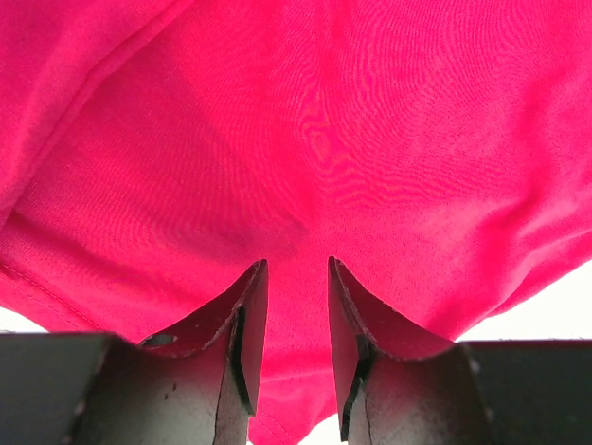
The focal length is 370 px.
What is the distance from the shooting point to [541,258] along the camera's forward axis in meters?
0.177

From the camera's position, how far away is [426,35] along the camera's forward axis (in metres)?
0.122

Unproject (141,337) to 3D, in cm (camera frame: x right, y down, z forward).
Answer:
(-7.6, 5.7, 18.3)

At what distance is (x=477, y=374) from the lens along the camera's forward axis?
0.032 m

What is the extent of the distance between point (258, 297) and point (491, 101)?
109mm

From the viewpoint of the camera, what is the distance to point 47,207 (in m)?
0.141

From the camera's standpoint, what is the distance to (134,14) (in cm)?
10.1

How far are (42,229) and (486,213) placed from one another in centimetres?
18.4

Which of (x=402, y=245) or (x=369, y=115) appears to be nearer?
(x=369, y=115)

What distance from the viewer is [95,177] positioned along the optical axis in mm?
137

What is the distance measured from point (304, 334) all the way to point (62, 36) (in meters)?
0.158

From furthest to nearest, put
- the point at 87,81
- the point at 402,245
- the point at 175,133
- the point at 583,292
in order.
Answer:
the point at 583,292 → the point at 402,245 → the point at 175,133 → the point at 87,81

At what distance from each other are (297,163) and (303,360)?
0.114 metres

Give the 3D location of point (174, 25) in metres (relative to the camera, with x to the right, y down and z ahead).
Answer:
(-0.036, -0.059, 0.111)

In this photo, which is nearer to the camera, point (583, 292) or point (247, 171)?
point (247, 171)

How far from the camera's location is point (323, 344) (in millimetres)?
200

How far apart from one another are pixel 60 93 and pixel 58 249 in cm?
7.0

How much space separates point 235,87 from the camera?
124 millimetres

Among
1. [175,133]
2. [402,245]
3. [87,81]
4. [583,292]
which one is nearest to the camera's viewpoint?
[87,81]

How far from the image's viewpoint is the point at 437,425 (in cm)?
4.2

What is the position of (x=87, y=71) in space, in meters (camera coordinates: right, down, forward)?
(-0.060, -0.044, 0.107)

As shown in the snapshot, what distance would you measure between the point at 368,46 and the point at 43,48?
0.325 feet
